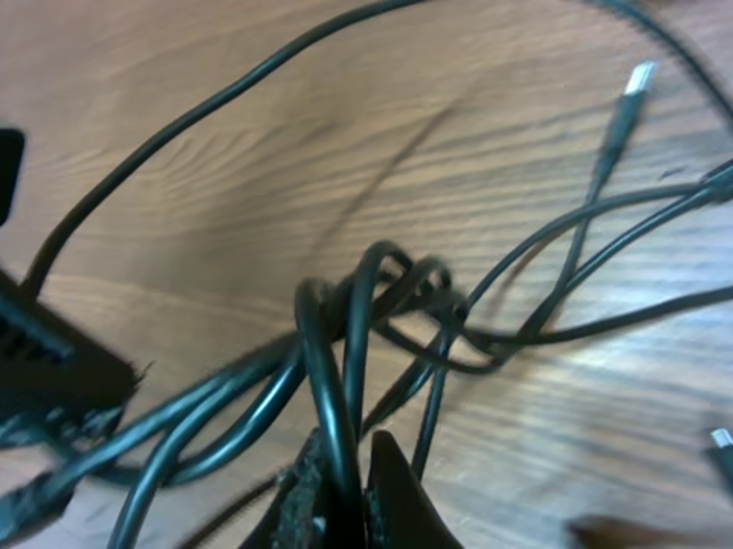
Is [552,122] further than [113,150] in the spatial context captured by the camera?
No

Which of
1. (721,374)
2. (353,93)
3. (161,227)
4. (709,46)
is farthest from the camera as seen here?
(161,227)

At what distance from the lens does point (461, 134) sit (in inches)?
10.48

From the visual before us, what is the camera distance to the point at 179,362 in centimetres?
35.3

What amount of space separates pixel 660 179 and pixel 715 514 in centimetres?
13.3

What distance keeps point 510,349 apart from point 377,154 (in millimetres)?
137

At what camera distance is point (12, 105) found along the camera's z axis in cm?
60.1

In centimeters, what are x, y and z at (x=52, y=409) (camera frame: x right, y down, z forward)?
(-7.0, 3.0, 10.9)

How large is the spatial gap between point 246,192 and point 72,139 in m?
0.279

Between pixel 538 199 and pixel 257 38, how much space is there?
0.257m

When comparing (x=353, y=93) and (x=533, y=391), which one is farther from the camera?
(x=353, y=93)

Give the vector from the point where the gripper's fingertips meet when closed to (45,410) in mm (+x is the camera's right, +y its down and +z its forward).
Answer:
(-70, -4, 14)

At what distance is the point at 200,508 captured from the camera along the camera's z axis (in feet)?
1.040

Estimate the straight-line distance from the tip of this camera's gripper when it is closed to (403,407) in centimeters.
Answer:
16.5

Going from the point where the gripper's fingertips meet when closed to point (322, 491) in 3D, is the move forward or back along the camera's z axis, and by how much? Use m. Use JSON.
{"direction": "back", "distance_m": 0.027}

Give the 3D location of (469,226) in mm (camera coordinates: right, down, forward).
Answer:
(53, -25, 254)

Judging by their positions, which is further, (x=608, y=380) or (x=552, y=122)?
(x=552, y=122)

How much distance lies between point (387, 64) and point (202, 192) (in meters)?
0.169

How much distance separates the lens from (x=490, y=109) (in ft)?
0.853

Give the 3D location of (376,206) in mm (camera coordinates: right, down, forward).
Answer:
(6, -39, 287)

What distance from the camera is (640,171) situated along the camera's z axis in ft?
0.709

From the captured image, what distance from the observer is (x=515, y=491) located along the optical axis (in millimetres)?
220

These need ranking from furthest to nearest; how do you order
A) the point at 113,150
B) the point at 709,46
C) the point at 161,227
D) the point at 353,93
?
the point at 113,150 → the point at 161,227 → the point at 353,93 → the point at 709,46

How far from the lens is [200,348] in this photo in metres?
0.343

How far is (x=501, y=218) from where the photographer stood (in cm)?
24.6

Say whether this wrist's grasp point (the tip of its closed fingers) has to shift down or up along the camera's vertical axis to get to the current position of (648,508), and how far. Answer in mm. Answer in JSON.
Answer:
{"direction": "down", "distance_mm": 57}

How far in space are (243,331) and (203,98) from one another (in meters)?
0.199
